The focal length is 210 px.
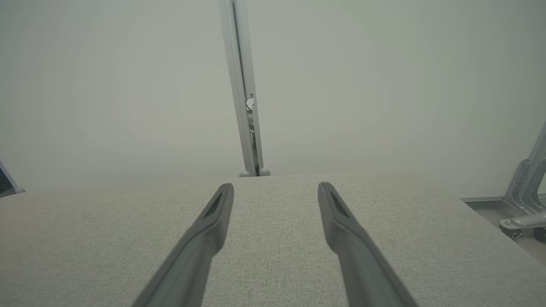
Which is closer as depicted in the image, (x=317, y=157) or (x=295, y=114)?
(x=295, y=114)

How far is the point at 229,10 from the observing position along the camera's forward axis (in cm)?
56.2

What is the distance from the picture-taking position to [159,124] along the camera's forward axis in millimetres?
701

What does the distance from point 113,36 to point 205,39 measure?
0.268 meters

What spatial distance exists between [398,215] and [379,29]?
21.06 inches

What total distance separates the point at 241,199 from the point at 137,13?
61.3cm

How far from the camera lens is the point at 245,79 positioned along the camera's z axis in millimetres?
644

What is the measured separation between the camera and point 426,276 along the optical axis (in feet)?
0.710

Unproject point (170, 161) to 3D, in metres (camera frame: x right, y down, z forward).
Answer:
(-0.369, -0.034, 0.762)

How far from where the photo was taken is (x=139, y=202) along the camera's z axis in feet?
1.258

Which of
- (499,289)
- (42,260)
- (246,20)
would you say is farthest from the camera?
(246,20)

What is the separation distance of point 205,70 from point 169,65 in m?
0.108

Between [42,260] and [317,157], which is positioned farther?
[317,157]

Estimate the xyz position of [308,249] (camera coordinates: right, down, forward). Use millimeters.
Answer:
(44, 96, 257)

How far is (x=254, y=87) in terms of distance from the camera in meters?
0.652

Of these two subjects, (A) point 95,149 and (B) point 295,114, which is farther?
(A) point 95,149

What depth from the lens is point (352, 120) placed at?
26.78 inches

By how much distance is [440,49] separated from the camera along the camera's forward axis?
1.888ft

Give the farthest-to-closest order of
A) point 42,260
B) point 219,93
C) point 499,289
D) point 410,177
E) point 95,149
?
point 95,149 → point 219,93 → point 410,177 → point 42,260 → point 499,289

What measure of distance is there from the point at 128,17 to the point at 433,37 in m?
0.851

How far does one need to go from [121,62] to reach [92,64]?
0.095m

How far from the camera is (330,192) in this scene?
0.321 feet

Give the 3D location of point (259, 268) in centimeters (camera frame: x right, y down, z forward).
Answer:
(-1.5, 10.9, 23.6)
